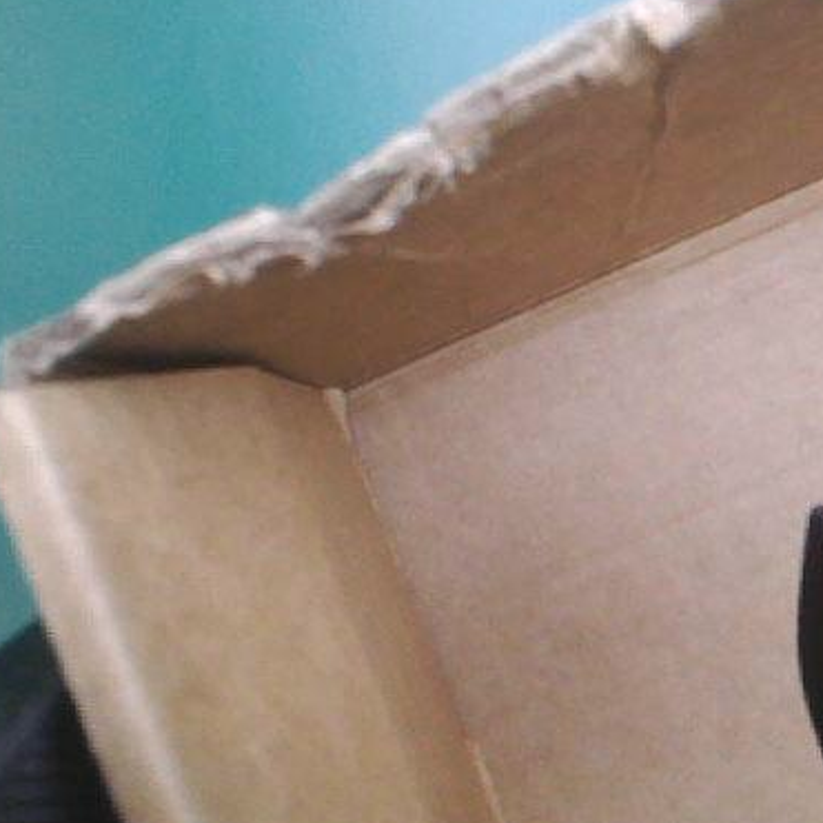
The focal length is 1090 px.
The left/right displacement of the box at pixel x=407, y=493 relative to the tool tip is 1.5 cm left.
